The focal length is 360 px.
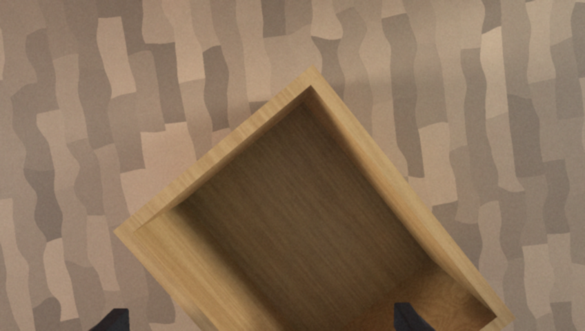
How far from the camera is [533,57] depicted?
17.5 centimetres

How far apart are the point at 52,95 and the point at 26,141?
2.7 cm

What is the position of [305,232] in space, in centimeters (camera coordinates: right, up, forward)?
(0.6, -3.3, 17.8)

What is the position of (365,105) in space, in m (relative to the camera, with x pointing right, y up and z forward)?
(0.036, 0.030, 0.176)

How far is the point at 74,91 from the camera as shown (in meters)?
0.174

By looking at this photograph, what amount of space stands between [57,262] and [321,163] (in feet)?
0.469

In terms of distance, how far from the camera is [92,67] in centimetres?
17.3

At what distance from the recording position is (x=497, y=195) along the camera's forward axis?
180mm

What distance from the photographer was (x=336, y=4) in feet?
0.562

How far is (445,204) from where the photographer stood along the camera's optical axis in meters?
0.181

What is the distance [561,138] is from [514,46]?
5.2 cm

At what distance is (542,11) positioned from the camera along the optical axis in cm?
17.3

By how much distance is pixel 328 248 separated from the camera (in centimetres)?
17.9

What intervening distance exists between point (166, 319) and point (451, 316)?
137 mm

